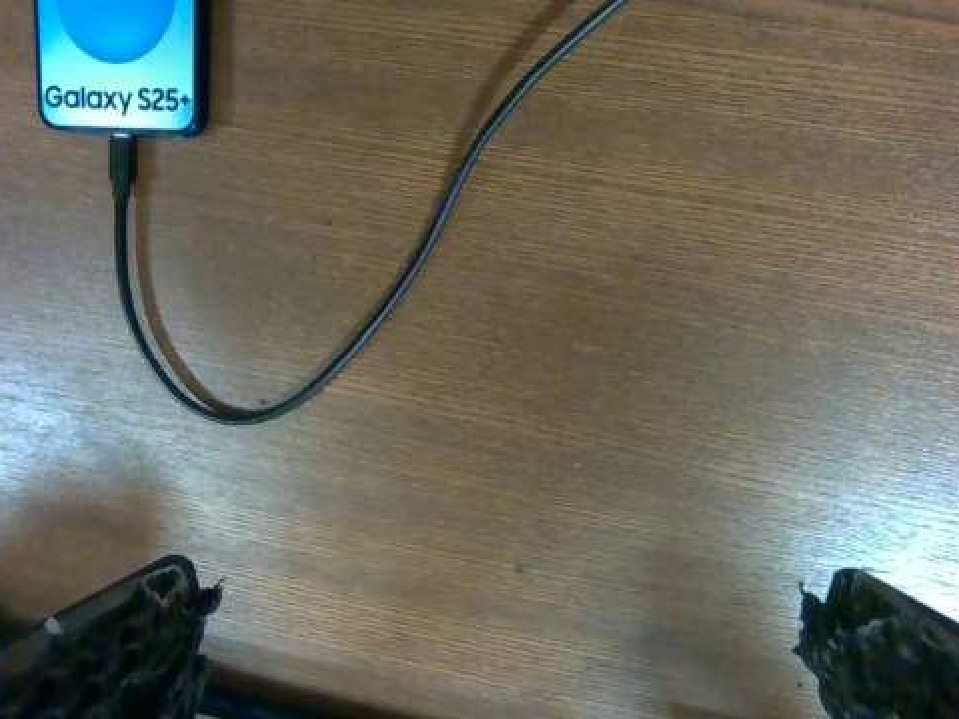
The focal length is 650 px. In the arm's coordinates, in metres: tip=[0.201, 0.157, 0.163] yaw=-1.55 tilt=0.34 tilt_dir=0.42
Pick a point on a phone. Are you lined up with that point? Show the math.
Phone: at (120, 48)
Where the gripper would land: (577, 395)
Error right in the image ≈ -0.190 m
Error up in the image ≈ 0.142 m
Image right, in the arm's axes = (cos(yaw), sin(yaw)) = (cos(-1.55), sin(-1.55)) = (0.021, -1.000)
Image up, in the arm's axes = (-sin(yaw), cos(yaw)) = (1.000, 0.021)
Move = error right × image right + error up × image up = -0.190 × (0.021, -1.000) + 0.142 × (1.000, 0.021) = (0.138, 0.193) m
New position = tip + move = (0.201, 0.157) + (0.138, 0.193) = (0.339, 0.350) m
Distance to move = √(0.138² + 0.193²) = 0.237 m
Lined up (within 0.02 m)? 0.237 ≥ 0.02, so no
